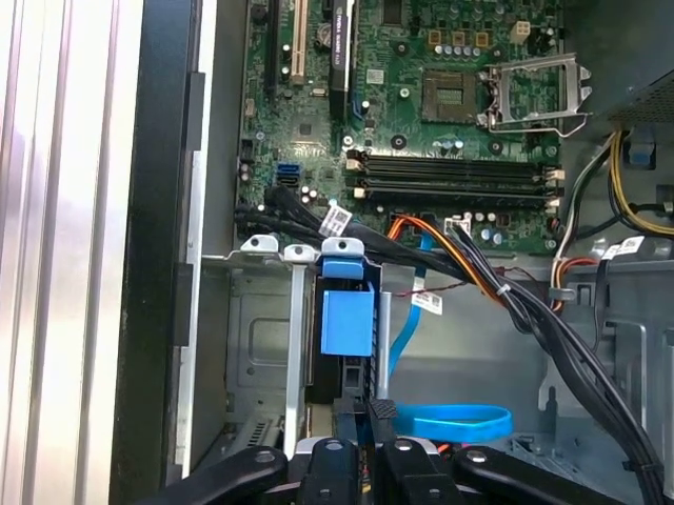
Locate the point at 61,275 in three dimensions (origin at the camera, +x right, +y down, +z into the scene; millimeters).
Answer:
(-217, 13, 327)

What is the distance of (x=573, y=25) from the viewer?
321 millimetres

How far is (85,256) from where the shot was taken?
32.8 cm

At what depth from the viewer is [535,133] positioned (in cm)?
31.3

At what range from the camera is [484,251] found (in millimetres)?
316

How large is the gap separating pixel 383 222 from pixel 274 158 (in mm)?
95

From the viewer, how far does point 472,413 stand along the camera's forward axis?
0.175 meters

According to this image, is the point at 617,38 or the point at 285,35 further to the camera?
the point at 285,35

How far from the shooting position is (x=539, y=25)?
0.325 metres

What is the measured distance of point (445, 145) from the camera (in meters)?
0.315

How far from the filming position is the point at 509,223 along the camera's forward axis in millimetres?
310

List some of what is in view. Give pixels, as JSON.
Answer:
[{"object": "looped blue cable", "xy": [453, 422]}]

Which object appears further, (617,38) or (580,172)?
(580,172)

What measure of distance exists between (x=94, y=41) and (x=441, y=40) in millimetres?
283

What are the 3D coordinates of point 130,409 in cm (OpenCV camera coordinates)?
(-7.5, 5.5, 15.1)

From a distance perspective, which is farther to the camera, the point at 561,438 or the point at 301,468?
the point at 561,438

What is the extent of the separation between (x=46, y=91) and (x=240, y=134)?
0.563 feet

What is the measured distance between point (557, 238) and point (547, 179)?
4.6cm
